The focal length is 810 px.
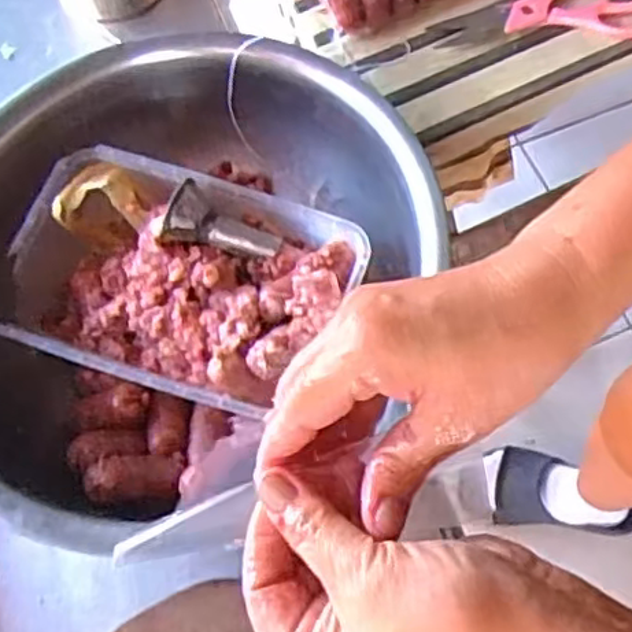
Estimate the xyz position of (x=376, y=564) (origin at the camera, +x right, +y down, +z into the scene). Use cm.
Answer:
(2.2, 8.6, 29.4)

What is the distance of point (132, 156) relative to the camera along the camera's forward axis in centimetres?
62.9

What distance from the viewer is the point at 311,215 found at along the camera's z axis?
60.2 centimetres

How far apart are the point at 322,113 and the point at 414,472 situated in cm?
37.5

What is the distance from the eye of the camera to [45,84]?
0.627 meters

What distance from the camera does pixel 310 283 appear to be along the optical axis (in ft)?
1.866

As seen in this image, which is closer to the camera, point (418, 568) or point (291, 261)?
point (418, 568)

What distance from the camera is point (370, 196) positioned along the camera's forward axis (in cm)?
63.9

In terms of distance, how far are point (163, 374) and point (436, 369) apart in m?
0.342

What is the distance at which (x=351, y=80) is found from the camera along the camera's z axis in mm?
581

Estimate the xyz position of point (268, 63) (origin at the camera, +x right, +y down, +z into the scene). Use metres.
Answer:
(-0.037, -0.197, 0.615)

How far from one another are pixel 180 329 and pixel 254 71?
21.2 cm

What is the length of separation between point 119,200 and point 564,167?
757 mm

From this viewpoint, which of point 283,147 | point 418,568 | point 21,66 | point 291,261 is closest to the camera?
point 418,568

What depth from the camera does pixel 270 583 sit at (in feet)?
1.061

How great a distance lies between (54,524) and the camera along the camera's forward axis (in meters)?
0.507

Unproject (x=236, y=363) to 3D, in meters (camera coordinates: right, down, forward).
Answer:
(-0.053, 0.031, 0.563)

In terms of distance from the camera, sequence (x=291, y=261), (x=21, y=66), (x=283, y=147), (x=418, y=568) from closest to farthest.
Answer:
(x=418, y=568) → (x=291, y=261) → (x=283, y=147) → (x=21, y=66)

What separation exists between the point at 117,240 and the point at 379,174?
22.1cm

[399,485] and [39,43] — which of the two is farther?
[39,43]

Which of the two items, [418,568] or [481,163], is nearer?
[418,568]

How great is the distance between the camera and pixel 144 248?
60.3 cm

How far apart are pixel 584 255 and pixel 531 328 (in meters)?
0.037
